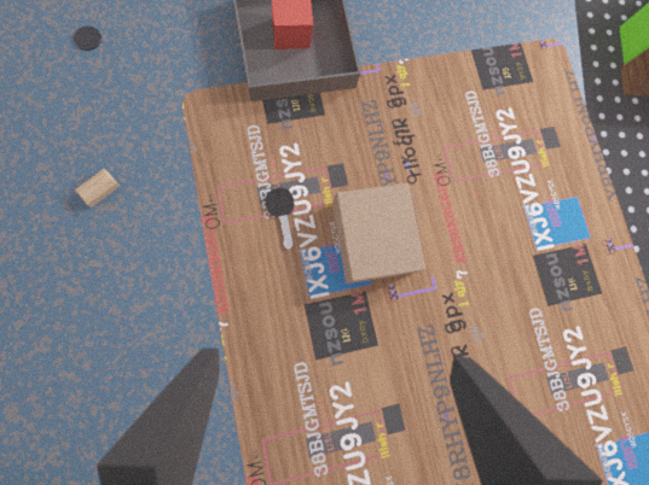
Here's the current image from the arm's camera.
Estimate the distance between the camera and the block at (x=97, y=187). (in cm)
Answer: The depth is 33.1 cm.
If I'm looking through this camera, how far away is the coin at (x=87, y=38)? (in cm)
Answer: It's roughly 35.9 cm from the lens.
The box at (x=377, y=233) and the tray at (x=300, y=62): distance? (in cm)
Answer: Approximately 17.7 cm.
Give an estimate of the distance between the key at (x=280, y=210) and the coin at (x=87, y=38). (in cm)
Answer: Around 23.2 cm.
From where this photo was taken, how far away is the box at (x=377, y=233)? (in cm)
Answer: I'd say 32.8 cm.
